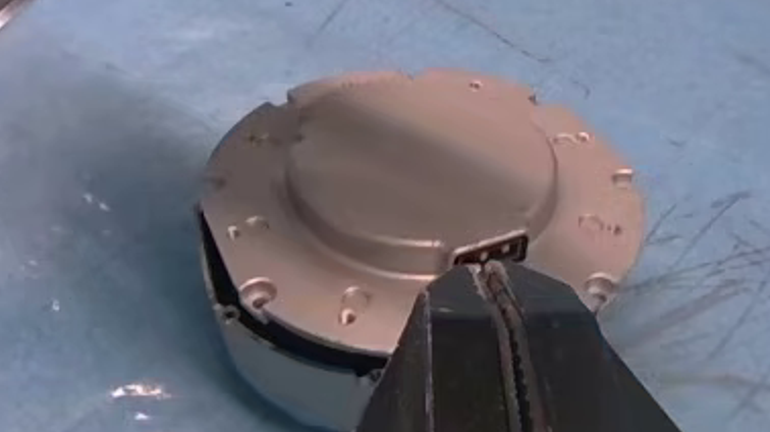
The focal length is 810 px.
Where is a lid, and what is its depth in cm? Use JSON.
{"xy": [410, 190], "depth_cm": 16.7}
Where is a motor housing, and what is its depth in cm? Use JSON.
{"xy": [282, 369], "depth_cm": 16.1}
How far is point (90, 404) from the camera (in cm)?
19.6
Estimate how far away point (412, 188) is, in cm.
16.8
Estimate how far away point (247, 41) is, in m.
0.297
